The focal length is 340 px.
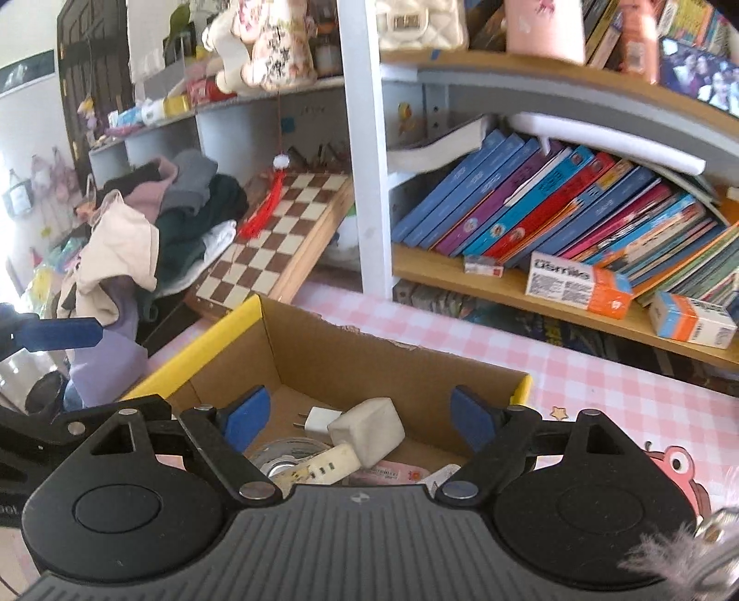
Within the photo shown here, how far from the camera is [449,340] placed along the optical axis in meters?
0.411

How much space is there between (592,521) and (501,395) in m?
0.183

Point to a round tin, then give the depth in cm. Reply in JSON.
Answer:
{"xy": [287, 457], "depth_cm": 25.6}

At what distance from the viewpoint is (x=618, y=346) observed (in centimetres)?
45.4

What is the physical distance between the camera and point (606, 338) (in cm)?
47.5

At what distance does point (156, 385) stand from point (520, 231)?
451 mm

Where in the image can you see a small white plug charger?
(319, 418)

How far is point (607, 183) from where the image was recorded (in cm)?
32.6

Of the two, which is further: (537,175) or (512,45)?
(537,175)

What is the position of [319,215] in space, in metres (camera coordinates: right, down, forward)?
(-0.053, -0.126, 0.456)

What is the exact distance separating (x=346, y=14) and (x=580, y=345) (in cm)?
57.0

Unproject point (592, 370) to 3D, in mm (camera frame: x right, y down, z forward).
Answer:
(279, 75, 338)

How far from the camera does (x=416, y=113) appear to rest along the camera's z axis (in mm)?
519

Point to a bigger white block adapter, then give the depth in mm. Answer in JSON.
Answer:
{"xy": [369, 427], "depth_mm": 255}

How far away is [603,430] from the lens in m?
0.069

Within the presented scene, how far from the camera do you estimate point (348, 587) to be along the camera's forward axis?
0.115ft

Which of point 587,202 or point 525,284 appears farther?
point 525,284

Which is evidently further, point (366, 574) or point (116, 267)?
point (116, 267)

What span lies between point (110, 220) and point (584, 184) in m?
0.660

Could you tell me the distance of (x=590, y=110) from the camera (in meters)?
0.368

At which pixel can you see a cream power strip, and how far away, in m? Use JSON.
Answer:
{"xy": [323, 465], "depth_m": 0.200}
